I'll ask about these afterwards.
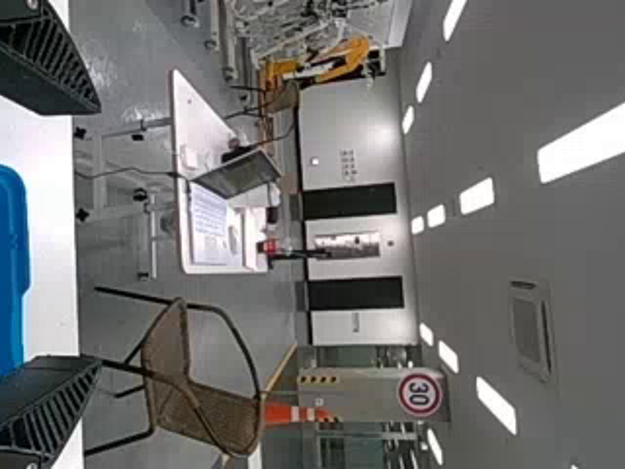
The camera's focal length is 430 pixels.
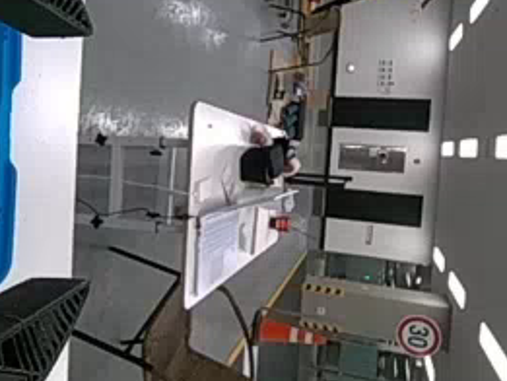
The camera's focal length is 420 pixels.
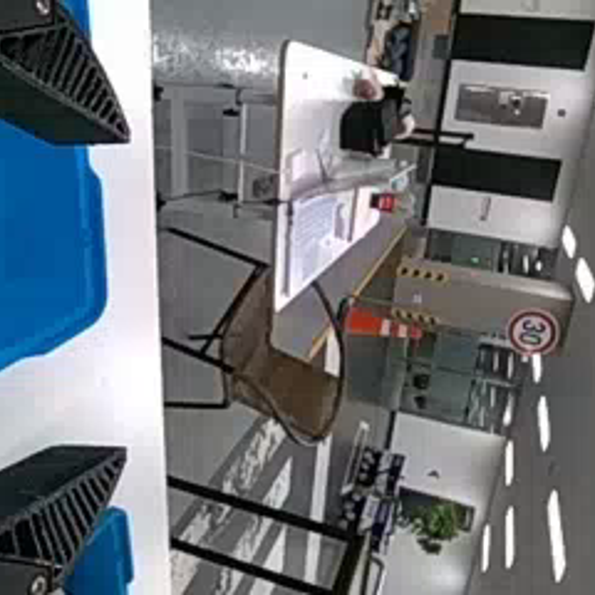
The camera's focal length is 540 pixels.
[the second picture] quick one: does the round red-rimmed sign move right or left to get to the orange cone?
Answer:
Left.
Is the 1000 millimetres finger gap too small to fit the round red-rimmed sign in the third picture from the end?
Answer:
No.
